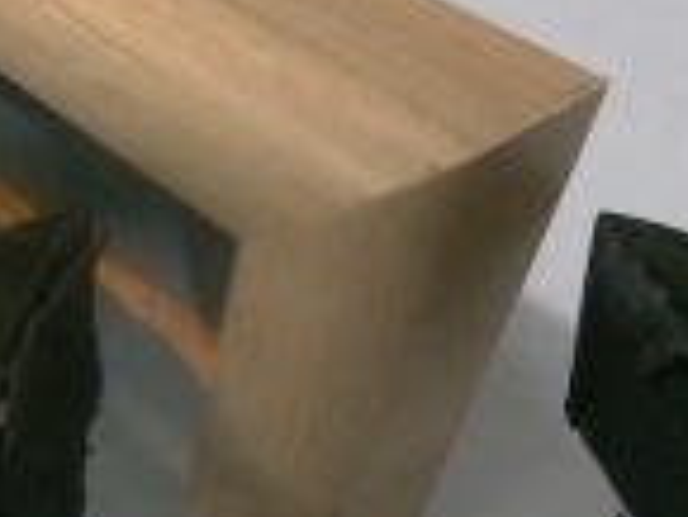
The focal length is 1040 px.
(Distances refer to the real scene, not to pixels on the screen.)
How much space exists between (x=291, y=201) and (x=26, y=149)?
1.63 inches

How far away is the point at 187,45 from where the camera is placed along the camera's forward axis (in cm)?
7.6

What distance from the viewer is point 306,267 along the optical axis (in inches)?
2.85

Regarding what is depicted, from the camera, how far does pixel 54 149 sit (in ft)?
0.317

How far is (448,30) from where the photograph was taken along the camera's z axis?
86 mm

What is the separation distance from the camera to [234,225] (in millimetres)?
75

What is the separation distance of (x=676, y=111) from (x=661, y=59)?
1.7 centimetres

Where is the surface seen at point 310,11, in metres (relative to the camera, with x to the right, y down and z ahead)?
(-0.003, -0.020, 0.082)

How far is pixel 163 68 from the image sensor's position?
0.076 metres

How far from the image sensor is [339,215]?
70 mm

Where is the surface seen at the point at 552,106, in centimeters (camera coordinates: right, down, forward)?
(1.6, -1.2, 8.1)

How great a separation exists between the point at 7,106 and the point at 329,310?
4.5 cm

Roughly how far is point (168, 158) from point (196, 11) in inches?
0.46

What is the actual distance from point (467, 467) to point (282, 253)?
12.6cm

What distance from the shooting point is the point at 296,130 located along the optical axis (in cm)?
7.2

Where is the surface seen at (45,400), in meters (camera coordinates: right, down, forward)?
(-0.022, 0.010, 0.074)

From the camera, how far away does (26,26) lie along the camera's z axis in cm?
8.3

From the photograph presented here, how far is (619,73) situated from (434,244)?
0.189 metres
